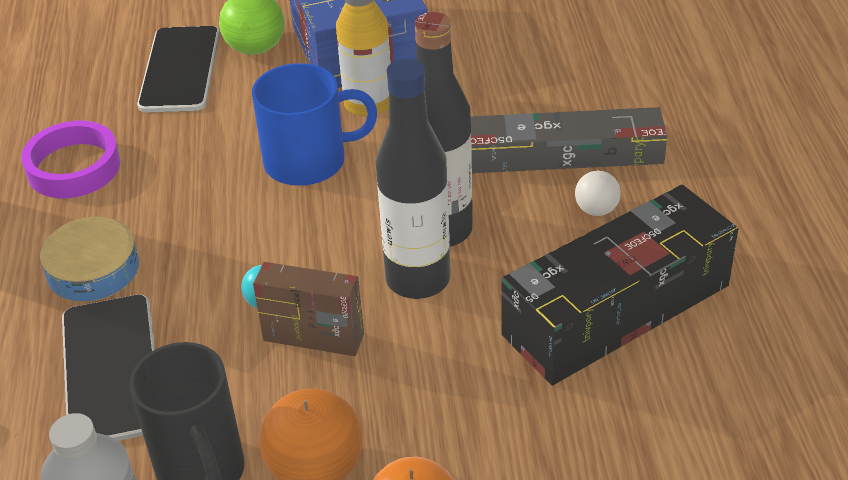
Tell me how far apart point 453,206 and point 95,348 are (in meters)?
0.341

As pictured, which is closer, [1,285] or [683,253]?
[683,253]

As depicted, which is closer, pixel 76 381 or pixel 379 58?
pixel 76 381

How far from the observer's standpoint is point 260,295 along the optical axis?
1102 mm

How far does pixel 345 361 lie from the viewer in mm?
1123

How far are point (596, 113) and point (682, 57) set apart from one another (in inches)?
7.21

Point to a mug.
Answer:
(308,133)

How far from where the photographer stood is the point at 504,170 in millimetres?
1295

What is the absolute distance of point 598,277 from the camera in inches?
42.64

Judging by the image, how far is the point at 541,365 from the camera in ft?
3.590

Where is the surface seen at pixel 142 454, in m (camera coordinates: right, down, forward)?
(-0.229, 0.174, 1.059)

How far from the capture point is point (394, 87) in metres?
1.035

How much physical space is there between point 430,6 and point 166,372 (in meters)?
0.664

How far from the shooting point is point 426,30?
107.6cm

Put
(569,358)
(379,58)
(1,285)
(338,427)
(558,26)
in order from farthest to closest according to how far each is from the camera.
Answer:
(558,26), (379,58), (1,285), (569,358), (338,427)

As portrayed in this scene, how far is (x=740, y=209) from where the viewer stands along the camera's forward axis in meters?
1.244

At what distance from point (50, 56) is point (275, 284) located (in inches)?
21.39

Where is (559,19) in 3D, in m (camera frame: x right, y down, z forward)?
(0.155, -0.252, 1.488)
